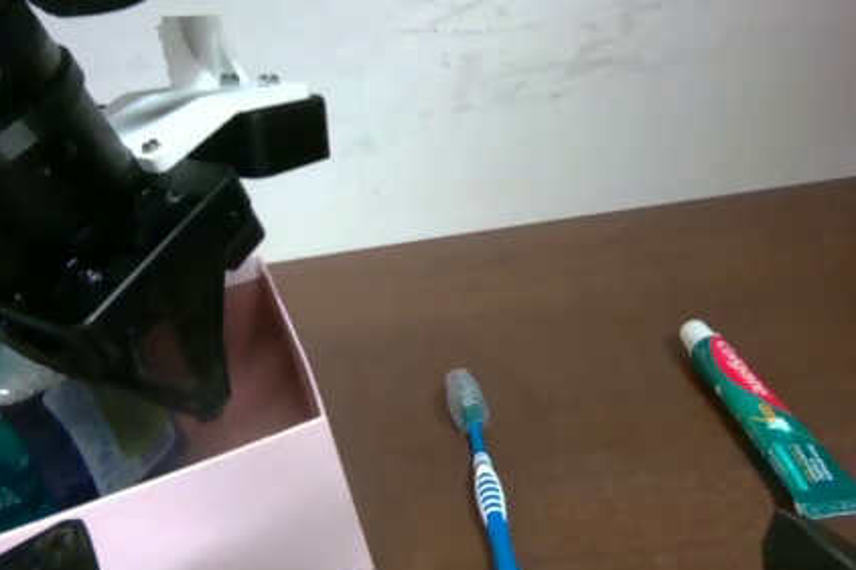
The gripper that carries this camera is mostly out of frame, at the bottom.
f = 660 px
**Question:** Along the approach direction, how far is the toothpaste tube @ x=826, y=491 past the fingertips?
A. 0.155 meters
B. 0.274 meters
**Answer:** A

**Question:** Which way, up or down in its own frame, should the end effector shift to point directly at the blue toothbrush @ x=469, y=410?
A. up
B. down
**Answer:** B

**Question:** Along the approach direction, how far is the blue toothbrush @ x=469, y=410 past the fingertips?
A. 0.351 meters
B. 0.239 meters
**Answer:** B

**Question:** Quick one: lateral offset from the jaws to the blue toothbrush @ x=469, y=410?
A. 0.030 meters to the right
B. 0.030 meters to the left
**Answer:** A

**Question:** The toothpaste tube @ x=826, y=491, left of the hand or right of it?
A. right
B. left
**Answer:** A

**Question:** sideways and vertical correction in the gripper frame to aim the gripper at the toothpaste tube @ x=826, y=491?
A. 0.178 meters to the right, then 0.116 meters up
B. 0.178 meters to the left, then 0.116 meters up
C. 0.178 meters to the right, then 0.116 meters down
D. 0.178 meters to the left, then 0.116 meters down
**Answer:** C

